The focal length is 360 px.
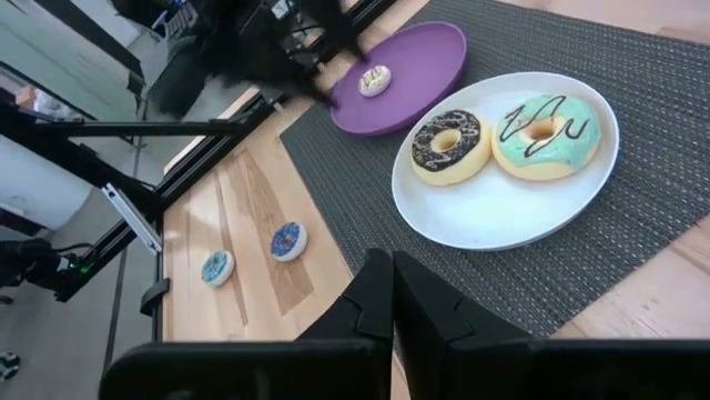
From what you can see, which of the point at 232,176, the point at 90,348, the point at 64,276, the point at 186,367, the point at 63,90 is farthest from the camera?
the point at 63,90

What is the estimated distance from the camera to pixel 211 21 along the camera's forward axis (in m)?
0.215

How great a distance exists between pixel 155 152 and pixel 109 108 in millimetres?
886

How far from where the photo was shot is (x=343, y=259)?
0.383 m

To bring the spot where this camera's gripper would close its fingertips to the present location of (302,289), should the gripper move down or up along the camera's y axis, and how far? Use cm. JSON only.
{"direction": "down", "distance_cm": 7.6}

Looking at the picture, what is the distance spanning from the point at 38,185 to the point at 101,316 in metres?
1.588

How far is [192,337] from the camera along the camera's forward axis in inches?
17.72

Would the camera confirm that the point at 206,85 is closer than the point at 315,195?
Yes

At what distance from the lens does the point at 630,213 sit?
25.7 centimetres

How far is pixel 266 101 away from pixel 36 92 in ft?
12.291

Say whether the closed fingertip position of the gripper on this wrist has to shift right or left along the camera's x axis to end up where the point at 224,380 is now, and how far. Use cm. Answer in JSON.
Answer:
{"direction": "left", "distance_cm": 2.4}

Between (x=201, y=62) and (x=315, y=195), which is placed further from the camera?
(x=315, y=195)

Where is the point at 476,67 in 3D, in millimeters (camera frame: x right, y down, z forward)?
(145, -163, 431)

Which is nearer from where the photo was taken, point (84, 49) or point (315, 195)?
point (315, 195)

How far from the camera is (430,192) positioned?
0.358m

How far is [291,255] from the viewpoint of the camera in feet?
1.359

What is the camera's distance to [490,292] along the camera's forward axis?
28.1 cm

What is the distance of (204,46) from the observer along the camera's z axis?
0.702 feet

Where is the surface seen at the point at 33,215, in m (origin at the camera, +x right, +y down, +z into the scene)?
(-2.833, 0.107, 3.130)

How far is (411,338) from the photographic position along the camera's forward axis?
81 mm

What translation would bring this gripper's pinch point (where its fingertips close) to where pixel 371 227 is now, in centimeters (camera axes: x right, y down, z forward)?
(0.6, 0.8, 27.7)

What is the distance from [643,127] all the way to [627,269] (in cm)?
12.4

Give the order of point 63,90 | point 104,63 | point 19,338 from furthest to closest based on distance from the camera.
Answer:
point 104,63, point 63,90, point 19,338

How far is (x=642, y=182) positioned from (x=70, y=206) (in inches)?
162.19

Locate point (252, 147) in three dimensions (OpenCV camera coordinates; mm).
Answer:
(-184, -99, 638)

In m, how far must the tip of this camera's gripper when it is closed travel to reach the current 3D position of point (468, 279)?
0.210

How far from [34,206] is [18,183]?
22.7 cm
